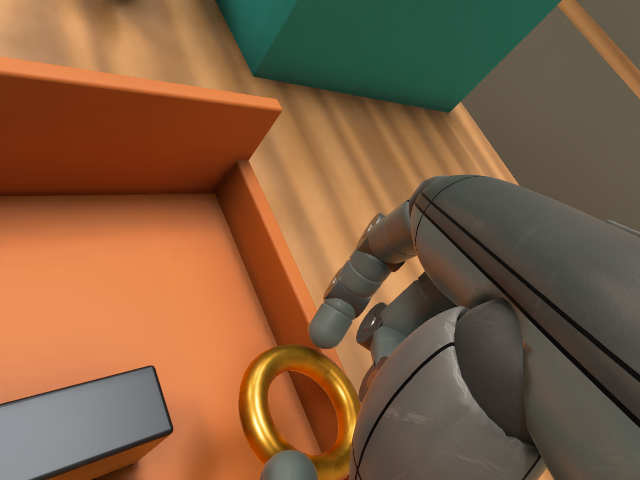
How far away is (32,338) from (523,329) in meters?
0.211

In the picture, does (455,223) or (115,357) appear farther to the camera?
(115,357)

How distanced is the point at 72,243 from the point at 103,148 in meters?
0.052

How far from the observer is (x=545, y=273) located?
0.267 ft

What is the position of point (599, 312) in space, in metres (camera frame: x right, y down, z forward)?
(0.041, 0.011, 0.069)

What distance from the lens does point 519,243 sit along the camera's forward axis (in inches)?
3.60

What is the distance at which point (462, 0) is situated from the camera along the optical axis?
0.472 metres

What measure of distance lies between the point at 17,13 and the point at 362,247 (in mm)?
304

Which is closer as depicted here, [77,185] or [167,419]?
[167,419]

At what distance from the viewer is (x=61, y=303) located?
0.745 ft

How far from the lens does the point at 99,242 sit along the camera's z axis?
0.837 ft

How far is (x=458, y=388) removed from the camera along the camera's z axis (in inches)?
3.27

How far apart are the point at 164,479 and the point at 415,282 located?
0.142m

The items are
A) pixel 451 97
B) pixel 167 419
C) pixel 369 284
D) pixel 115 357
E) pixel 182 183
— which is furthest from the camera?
pixel 451 97

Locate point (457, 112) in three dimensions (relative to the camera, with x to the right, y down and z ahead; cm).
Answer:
(19.6, -18.2, 68.1)

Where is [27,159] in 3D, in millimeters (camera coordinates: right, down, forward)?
(-139, -38, 226)

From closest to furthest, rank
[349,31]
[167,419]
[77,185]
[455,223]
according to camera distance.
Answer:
[455,223] → [167,419] → [77,185] → [349,31]

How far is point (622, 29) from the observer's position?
1.130 metres

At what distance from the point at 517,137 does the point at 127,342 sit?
1322mm

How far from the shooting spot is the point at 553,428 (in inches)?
2.70

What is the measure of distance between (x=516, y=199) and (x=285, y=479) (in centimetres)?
10.8

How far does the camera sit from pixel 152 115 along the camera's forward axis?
9.27 inches

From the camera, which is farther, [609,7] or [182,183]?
[609,7]
